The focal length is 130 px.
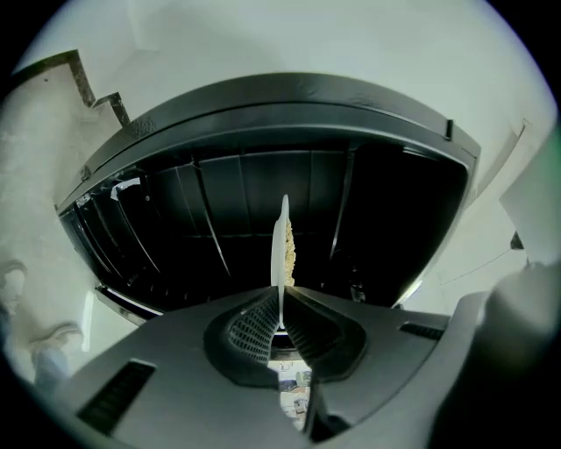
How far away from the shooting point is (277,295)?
3.88 inches

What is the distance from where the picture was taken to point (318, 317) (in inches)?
2.51

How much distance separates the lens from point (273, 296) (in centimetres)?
9.5

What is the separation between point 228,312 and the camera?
0.195 ft
